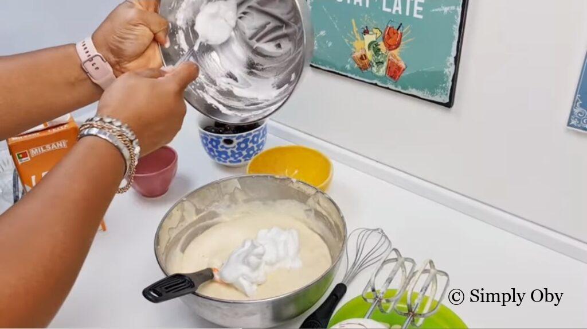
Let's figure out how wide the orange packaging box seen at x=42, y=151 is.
10.4 cm
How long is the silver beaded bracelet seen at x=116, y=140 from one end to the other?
7.5 cm
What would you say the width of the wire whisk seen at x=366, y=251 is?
5.6 cm
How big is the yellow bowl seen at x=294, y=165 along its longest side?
13.1 cm
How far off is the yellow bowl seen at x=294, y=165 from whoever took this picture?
126.0 cm
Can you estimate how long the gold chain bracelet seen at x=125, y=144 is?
7.7 cm
